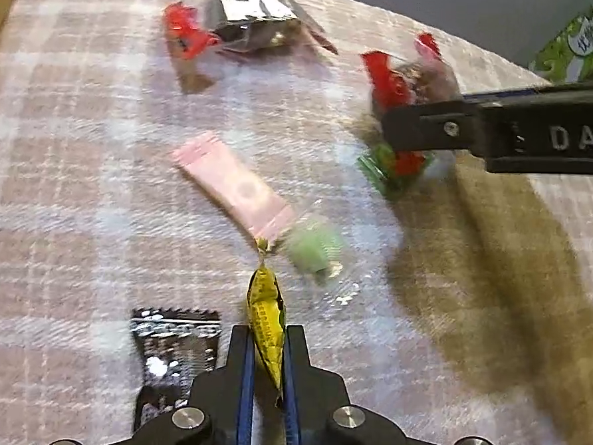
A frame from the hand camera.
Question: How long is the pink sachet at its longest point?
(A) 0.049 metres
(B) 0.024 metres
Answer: (A)

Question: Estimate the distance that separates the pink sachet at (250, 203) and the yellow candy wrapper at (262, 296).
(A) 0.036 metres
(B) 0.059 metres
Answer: (A)

